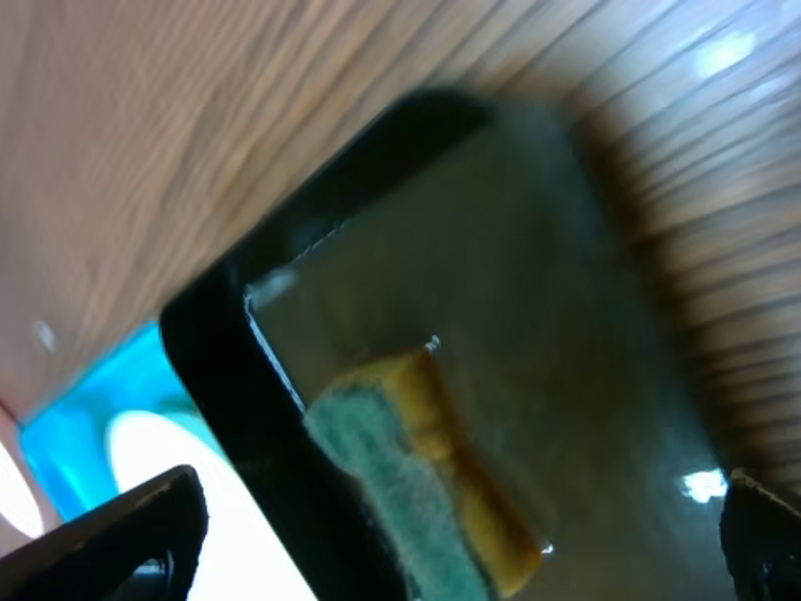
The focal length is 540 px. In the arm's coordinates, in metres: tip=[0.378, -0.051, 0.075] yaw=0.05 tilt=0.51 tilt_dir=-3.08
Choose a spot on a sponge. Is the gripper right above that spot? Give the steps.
Sponge: pixel (418, 468)
Spot straight below the gripper: (596, 319)
Error right in the image ≈ -0.051 m
Error up in the image ≈ -0.064 m
Image right, in the arm's axes = (cos(yaw), sin(yaw)) = (cos(0.05), sin(0.05)) = (0.999, 0.050)
Image up, in the arm's axes = (-sin(yaw), cos(yaw)) = (-0.050, 0.999)
Move = error right × image right + error up × image up = -0.051 × (0.999, 0.050) + (-0.064) × (-0.050, 0.999) = (-0.048, -0.066) m
Target = tip + move = (0.378, -0.051) + (-0.048, -0.066) = (0.330, -0.117) m
Distance to move = √((-0.048)² + (-0.066)²) = 0.082 m
Lined up (within 0.02 m)? 0.082 ≥ 0.02, so no
